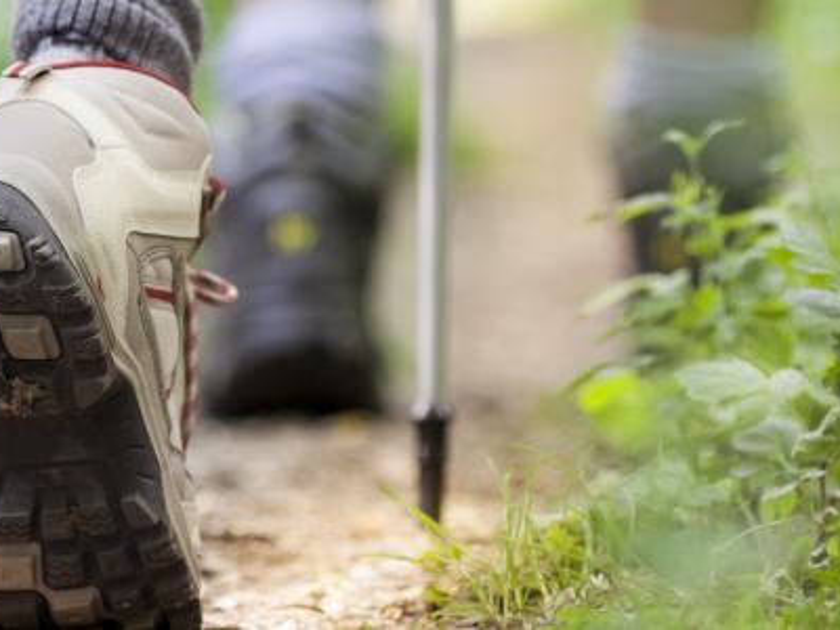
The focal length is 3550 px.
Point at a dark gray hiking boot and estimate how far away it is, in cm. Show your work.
Position in the image: (292, 267)
Edges: (288, 412), (301, 106)
Size in pixels = √((301 - 288)² + (412 - 106)²) = 306 px
Actual size ≈ 17.9 cm
Distance = focal length × actual size / size in pixels = 3550 × 17.9 / 306 = 207.7 cm
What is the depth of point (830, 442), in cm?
120.6
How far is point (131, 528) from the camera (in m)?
1.10
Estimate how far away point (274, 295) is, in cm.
205.9
